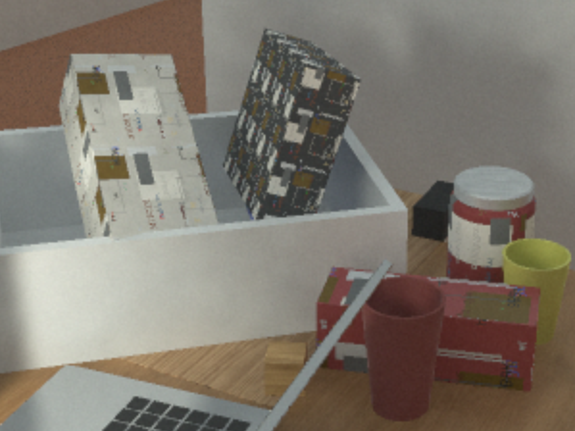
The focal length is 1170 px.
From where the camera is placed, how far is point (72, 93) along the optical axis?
118.6cm

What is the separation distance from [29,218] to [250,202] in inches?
11.87

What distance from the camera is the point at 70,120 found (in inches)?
47.26

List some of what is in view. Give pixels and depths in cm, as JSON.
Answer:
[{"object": "cup", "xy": [541, 279], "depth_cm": 107.8}, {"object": "jar", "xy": [487, 220], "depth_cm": 113.4}]

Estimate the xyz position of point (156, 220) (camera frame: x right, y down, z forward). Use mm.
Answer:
(-120, 4, 1095)

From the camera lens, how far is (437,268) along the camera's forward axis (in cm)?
126.1

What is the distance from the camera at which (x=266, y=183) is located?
114.8 centimetres

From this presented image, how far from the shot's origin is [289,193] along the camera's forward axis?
114.9 centimetres

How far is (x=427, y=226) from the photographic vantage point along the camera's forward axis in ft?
4.313

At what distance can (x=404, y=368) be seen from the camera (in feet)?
3.230

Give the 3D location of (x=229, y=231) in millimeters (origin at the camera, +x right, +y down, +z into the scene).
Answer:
(-53, 15, 1085)

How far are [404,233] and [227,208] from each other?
1.072ft

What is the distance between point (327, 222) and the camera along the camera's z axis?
110.3cm
